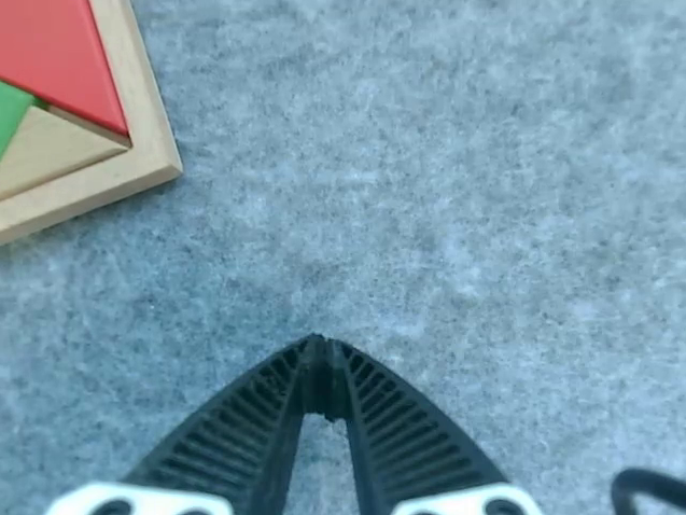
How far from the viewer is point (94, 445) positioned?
0.140m

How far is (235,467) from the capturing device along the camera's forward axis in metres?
0.084

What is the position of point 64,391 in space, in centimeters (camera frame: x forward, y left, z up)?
(14.4, 8.1, -3.9)

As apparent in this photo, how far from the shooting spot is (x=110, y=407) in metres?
0.142

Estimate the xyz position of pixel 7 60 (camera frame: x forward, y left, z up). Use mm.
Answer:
(151, 103, 60)

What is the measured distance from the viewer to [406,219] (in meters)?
0.141

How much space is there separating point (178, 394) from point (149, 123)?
0.079 meters

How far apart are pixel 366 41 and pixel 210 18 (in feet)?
0.168

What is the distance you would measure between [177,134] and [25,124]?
0.043 metres

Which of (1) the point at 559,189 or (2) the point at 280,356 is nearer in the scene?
(2) the point at 280,356

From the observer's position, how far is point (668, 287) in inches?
5.15

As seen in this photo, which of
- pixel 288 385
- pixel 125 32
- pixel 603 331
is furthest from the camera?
pixel 125 32

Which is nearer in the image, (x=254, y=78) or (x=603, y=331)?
(x=603, y=331)

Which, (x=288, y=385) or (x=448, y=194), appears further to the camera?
(x=448, y=194)

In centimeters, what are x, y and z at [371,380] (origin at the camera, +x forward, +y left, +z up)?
(10.7, -0.6, -2.7)

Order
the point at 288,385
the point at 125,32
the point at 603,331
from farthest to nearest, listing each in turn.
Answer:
the point at 125,32, the point at 603,331, the point at 288,385

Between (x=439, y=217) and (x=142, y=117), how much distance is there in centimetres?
9.2

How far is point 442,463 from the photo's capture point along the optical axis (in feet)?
0.278

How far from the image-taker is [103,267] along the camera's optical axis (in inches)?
5.86

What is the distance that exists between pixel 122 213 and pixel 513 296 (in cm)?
11.9

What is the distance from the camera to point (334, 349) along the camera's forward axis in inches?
4.73

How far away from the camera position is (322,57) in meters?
0.152
